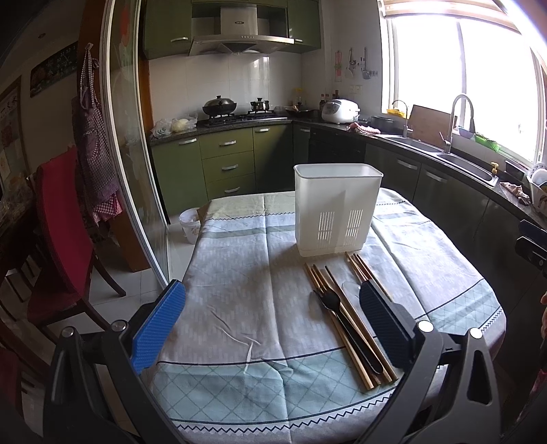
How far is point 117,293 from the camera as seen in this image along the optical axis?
111.3cm

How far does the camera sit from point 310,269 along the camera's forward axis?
0.359 metres

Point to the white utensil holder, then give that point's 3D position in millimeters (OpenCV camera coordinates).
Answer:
[336,208], at (105, -26, 328)

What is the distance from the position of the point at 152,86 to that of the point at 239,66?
933 mm

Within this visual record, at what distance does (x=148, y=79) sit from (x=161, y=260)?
5.683ft

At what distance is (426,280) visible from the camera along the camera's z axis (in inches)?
11.98

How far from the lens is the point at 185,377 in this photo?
196 millimetres

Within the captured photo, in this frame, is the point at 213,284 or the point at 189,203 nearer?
the point at 213,284

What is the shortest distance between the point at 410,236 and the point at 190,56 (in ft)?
7.670

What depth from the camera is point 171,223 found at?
1816 millimetres

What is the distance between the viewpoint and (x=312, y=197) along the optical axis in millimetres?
313

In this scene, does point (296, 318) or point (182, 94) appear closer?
point (296, 318)

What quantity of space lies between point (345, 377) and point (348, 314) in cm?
9.7

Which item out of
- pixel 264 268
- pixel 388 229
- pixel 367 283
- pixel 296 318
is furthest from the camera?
pixel 388 229

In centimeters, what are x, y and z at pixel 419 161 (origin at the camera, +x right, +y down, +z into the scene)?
(73.9, -31.4, 82.9)

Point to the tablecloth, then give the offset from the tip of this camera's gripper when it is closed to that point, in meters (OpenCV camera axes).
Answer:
(239, 290), offset (-0.052, 0.072, 0.196)

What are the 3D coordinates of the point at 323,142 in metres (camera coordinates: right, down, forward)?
(0.397, -0.625, 1.490)

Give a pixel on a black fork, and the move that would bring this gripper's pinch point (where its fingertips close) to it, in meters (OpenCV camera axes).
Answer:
(345, 322), offset (0.102, 0.103, 0.127)

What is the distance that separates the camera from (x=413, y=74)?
1.094 m

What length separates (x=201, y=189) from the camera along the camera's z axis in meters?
1.780
